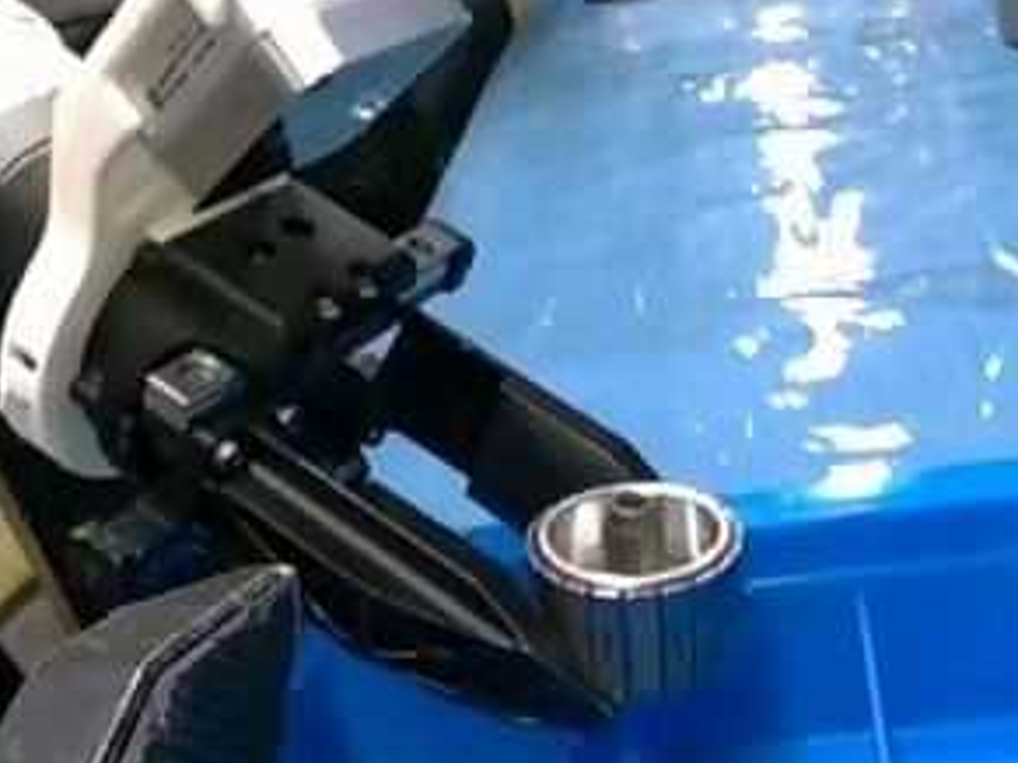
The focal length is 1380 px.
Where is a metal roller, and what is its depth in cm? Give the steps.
Pixel: (659, 537)
Edge pixels: (631, 484), (643, 697)
Apparent span = √((643 − 631)² + (697 − 484)²) = 213 px
Physical span ≈ 3.6 cm
Depth = focal length × physical span ÷ apparent span = 1380 × 3.6 ÷ 213 = 23.3 cm
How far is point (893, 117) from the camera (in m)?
0.61
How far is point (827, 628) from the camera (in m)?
0.25
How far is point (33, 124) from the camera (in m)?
0.25
